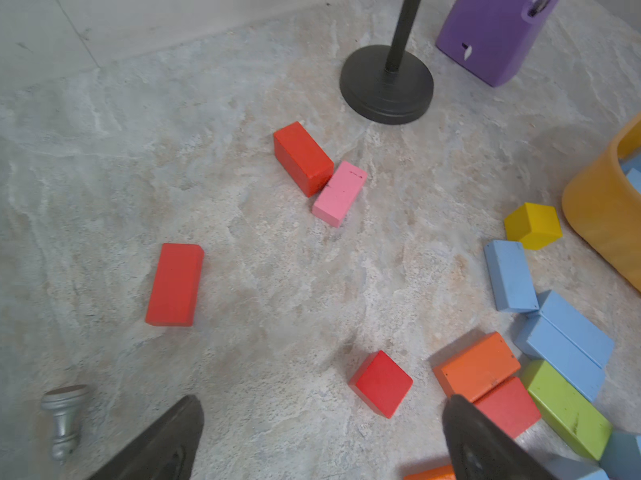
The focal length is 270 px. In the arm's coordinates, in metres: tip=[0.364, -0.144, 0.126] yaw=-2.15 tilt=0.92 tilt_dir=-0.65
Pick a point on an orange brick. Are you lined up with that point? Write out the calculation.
Orange brick: at (486, 364)
Spot straight below the gripper: (311, 394)
Offset right in the image ≈ 0.128 m
Offset up in the image ≈ 0.018 m
Image right, in the arm's axes = (cos(yaw), sin(yaw)) = (cos(-2.15), sin(-2.15)) = (-0.547, -0.837)
Image up, in the arm's axes = (-sin(yaw), cos(yaw)) = (0.837, -0.547)
Move = offset right × image right + offset up × image up = 0.128 × (-0.547, -0.837) + 0.018 × (0.837, -0.547) = (-0.055, -0.117) m
Goal = tip + move = (0.364, -0.144) + (-0.055, -0.117) = (0.309, -0.261) m
Length of the move = √((-0.055)² + (-0.117)²) = 0.129 m
Lined up (within 0.02 m)? 0.129 ≥ 0.02, so no
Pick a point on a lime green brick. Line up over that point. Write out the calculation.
Lime green brick: at (579, 424)
Spot straight below the gripper: (311, 394)
Offset right in the image ≈ 0.190 m
Offset up in the image ≈ -0.019 m
Image right, in the arm's axes = (cos(yaw), sin(yaw)) = (cos(-2.15), sin(-2.15)) = (-0.547, -0.837)
Image up, in the arm's axes = (-sin(yaw), cos(yaw)) = (0.837, -0.547)
Move = offset right × image right + offset up × image up = 0.190 × (-0.547, -0.837) + (-0.019) × (0.837, -0.547) = (-0.120, -0.149) m
Goal = tip + move = (0.364, -0.144) + (-0.120, -0.149) = (0.244, -0.293) m
Length of the move = √((-0.120)² + (-0.149)²) = 0.191 m
Lined up already (within 0.02 m)? 0.191 ≥ 0.02, so no
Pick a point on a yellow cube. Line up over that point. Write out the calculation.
Yellow cube: at (531, 224)
Spot straight below the gripper: (311, 394)
Offset right in the image ≈ 0.187 m
Offset up in the image ≈ 0.123 m
Image right, in the arm's axes = (cos(yaw), sin(yaw)) = (cos(-2.15), sin(-2.15)) = (-0.547, -0.837)
Image up, in the arm's axes = (-sin(yaw), cos(yaw)) = (0.837, -0.547)
Move = offset right × image right + offset up × image up = 0.187 × (-0.547, -0.837) + 0.123 × (0.837, -0.547) = (0.001, -0.224) m
Goal = tip + move = (0.364, -0.144) + (0.001, -0.224) = (0.365, -0.368) m
Length of the move = √(0.001² + (-0.224)²) = 0.224 m
Lined up already (within 0.02 m)? 0.224 ≥ 0.02, so no
